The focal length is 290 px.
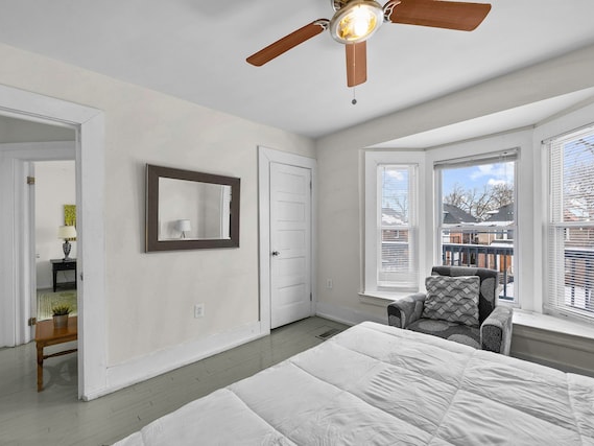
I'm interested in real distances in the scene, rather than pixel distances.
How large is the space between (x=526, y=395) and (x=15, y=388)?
3.50 metres

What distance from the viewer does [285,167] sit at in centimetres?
379

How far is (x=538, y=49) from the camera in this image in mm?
2071

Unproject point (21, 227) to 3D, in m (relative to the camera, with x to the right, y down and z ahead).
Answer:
(-3.12, 0.05, 3.30)

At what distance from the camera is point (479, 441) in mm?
911

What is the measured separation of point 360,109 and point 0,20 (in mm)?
2825

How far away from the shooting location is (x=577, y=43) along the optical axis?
2.01m

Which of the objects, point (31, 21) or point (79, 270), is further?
point (79, 270)

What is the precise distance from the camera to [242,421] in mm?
1011

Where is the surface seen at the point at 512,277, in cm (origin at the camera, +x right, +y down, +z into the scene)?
(225, 57, 303)

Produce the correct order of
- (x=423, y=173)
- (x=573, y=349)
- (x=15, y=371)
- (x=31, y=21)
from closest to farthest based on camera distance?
(x=31, y=21) → (x=573, y=349) → (x=15, y=371) → (x=423, y=173)

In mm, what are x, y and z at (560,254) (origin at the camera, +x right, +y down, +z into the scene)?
(2394, 285, 2626)

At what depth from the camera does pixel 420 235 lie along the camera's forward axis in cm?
356

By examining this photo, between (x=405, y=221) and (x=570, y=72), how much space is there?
198cm

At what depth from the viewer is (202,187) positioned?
9.66 ft

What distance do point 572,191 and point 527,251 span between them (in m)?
0.66

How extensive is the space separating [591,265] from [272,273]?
302 centimetres

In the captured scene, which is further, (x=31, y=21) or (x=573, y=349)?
(x=573, y=349)

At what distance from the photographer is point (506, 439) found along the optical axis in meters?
0.92

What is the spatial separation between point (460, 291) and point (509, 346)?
0.54 m

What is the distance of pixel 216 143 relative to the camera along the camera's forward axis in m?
3.09

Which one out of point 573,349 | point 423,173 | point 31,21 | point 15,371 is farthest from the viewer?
point 423,173
